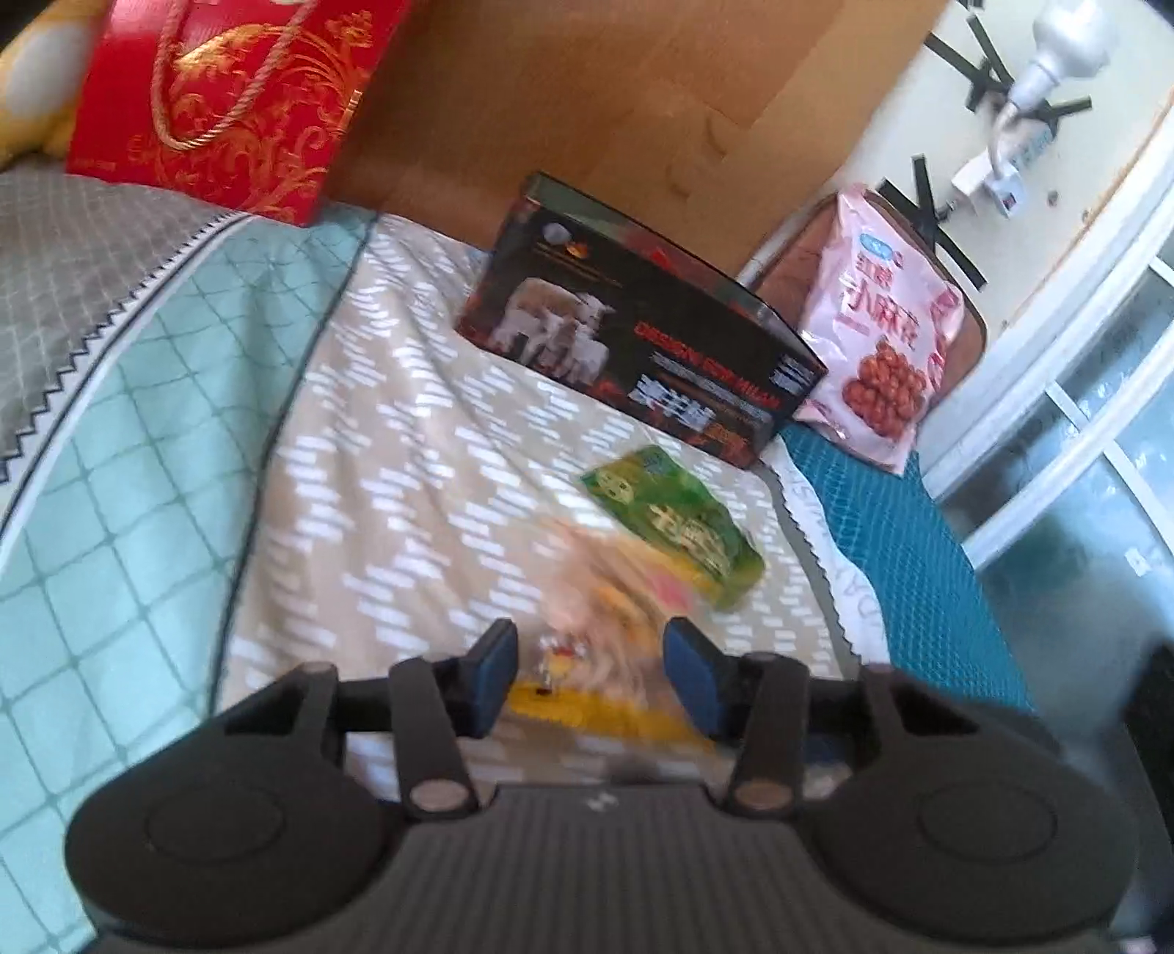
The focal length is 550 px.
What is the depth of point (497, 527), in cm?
19.5
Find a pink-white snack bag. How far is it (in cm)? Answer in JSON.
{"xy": [882, 319], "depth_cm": 42.8}
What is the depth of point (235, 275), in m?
0.195
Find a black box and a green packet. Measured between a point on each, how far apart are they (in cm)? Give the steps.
Black box: at (585, 296), depth: about 25.9 cm
Green packet: at (642, 488), depth: about 25.8 cm
Offset in the image plane: about 10.0 cm
Depth offset = 25.9 - 25.8 = 0.1 cm
Straight-line distance = sqrt(offset in the image plane^2 + depth offset^2) = sqrt(10.0^2 + 0.1^2) = 10.0 cm
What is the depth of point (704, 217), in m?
0.433
